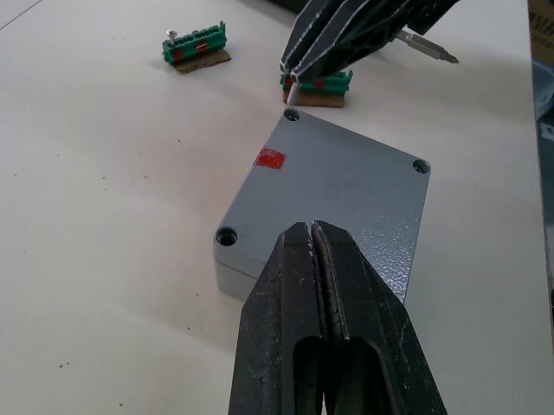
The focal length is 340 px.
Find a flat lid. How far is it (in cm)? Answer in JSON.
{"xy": [346, 190], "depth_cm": 14.3}
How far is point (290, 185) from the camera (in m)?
0.141
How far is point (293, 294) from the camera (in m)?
0.064
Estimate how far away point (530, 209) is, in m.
0.228
